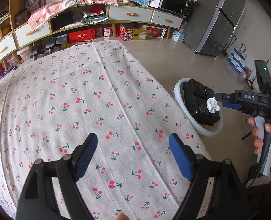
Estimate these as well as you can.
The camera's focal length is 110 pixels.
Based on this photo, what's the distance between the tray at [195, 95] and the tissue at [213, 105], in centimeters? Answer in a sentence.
The Euclidean distance from the tray at [195, 95] to the tissue at [213, 105] measures 4.9 cm.
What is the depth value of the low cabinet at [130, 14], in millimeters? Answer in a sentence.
The low cabinet at [130, 14] lies at roughly 754 mm from the camera.
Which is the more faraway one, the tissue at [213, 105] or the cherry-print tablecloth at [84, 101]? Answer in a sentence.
Comparing how far the tissue at [213, 105] and the cherry-print tablecloth at [84, 101] are from the camera, the farther is the tissue.
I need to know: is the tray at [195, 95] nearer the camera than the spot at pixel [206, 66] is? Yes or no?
yes
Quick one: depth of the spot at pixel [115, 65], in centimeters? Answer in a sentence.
From the lens, the spot at pixel [115, 65] is about 24.0 cm away.
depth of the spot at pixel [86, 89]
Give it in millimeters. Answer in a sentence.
The z-distance from the camera to the spot at pixel [86, 89] is 192 mm.
